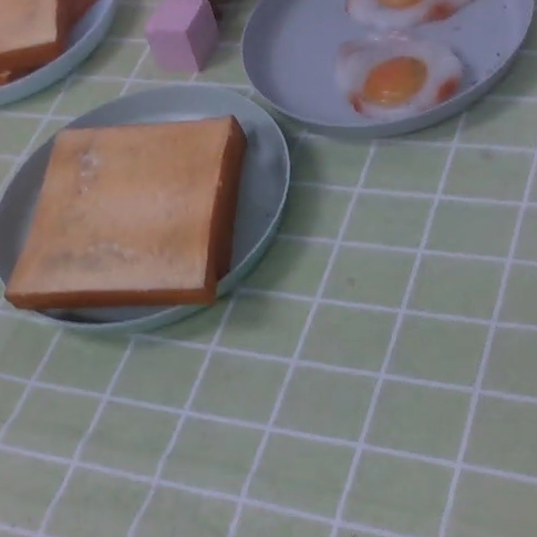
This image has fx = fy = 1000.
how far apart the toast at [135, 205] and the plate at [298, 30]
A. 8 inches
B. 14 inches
A. 8 inches
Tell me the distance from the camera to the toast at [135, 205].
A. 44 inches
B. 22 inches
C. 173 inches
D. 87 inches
B. 22 inches
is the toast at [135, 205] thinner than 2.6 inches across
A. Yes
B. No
B. No
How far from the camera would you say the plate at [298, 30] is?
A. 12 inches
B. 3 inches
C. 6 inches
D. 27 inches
D. 27 inches
